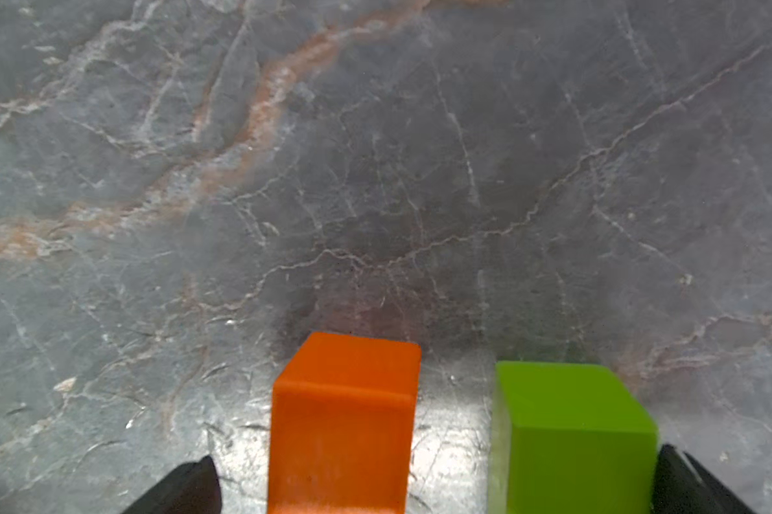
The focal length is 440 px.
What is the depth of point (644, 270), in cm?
11.5
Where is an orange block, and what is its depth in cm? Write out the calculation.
Location: (340, 467)
Opposite edges: (268, 486), (406, 501)
Size in pixels = sqrt((406 - 268)^2 + (501 - 486)^2) = 139 px
Actual size: about 2.9 cm
Depth = focal length * actual size / size in pixels = 440 * 2.9 / 139 = 9.2 cm
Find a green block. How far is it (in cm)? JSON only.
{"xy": [570, 480], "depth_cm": 8.5}
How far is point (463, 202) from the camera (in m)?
0.114
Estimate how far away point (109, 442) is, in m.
0.126
